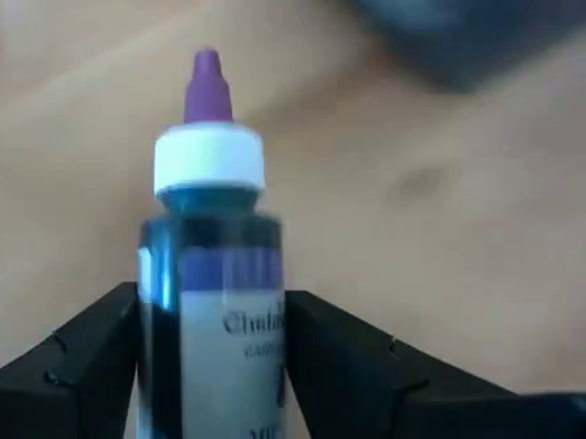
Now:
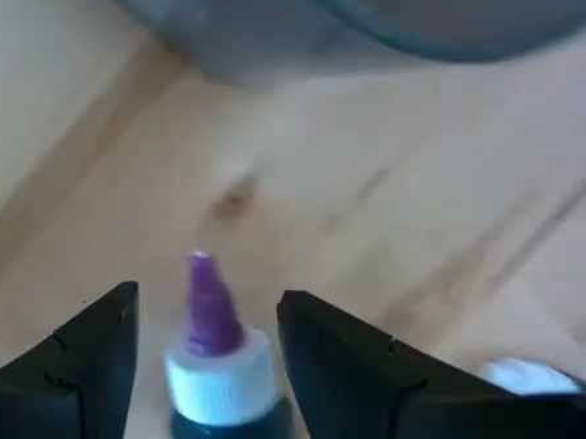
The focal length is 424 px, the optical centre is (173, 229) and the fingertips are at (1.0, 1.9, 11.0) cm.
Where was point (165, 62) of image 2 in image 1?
[377, 67]
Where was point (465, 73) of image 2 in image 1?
out of view
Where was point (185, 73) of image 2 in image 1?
[396, 78]
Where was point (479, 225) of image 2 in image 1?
out of view
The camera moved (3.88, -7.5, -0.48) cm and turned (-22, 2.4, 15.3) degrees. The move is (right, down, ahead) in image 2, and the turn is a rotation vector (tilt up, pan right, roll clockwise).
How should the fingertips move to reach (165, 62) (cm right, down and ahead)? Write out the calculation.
Match in image 1: (377, 67)
Lens distortion: small
With the camera's turn undone = (377, 67) rotated by (22, -2.4, -15.3) degrees = (324, -225)
Shift in y = -225 - 62 = -287 px
Pixels from centre = -225 - 229 = -454 px
Depth = (focal length * move down - pixels from centre * move ahead) / shift = (424 * (-7.5) - (-454) * (-0.48)) / (-287) = (-3180 - 217.92) / (-287) = -3397.92 / (-287) = 11.8 cm
Right of the camera = (x - centre x) * depth / focal length = (165 - 173) * 11.8 / 424 = -0.2 cm
Down from the camera = (y - centre y) * depth / focal length = (62 - 229) * 11.8 / 424 = -4.6 cm
Offset = (right, down, depth) - fingertips = (-0.2, -4.6, 11.8) - (1.0, 1.9, 11.0) = (-1.2, -6.5, 0.8) cm
Would the fingertips close on that exact spot? no
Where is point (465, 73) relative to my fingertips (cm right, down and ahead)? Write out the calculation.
Match in image 1: out of view, so can't triangulate
Depth by eye ~ 12.0 cm
Right of the camera ~ 8.4 cm
Down from the camera ~ -4.5 cm
Offset = (right, down, depth) - fingertips = (8.4, -4.5, 12.0) - (1.0, 1.9, 11.0) = (7.4, -6.4, 1.0) cm
Would the fingertips close on that exact spot? no
